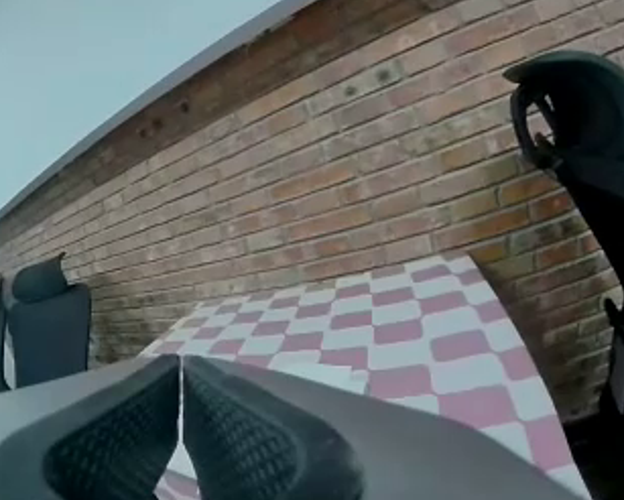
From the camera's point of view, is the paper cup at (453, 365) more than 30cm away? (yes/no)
I'd need a view that shows the paper cup, and this one doesn't.
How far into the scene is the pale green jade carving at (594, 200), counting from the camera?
I don't see a pale green jade carving.
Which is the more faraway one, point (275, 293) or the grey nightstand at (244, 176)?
I don't see a grey nightstand.
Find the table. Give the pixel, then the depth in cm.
(421, 311), 61.0cm
